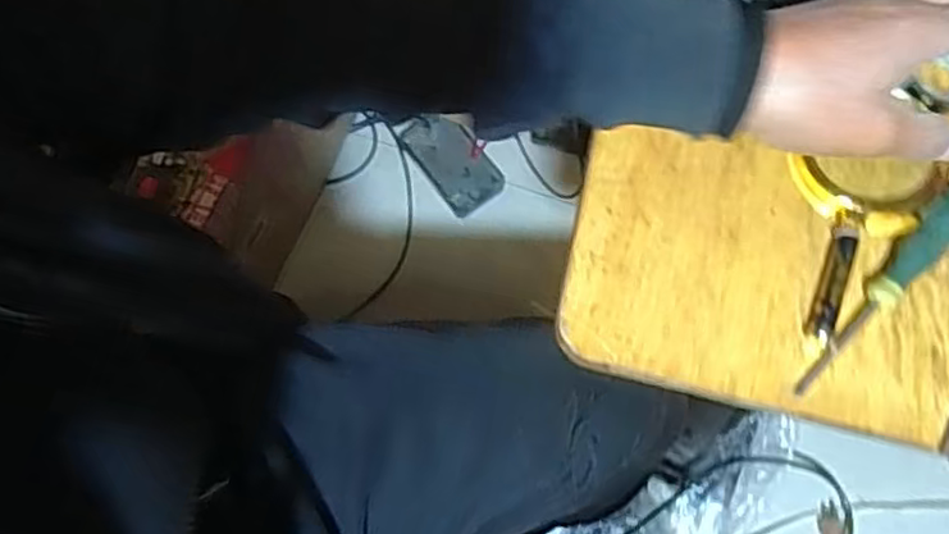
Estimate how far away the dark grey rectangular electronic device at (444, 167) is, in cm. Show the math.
Endpoints: (414, 119), (482, 206)
Physical size ~ 15.7 cm
Size in pixels = sqrt((482 - 414)**2 + (206 - 119)**2) = 110 px
Focal length ~ 780 px
Distance = focal length * physical size / size in pixels = 780 * 15.7 / 110 = 111.3 cm
